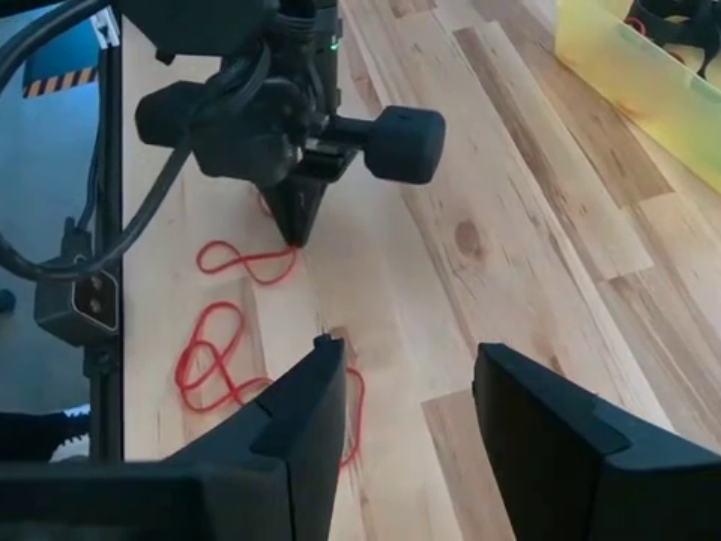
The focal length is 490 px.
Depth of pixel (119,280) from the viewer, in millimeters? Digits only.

359

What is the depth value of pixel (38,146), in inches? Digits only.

69.4

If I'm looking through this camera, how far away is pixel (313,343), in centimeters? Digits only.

31.7

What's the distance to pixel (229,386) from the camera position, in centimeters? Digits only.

30.9

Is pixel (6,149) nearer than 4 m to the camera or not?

yes

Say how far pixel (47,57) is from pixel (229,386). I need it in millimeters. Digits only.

2311

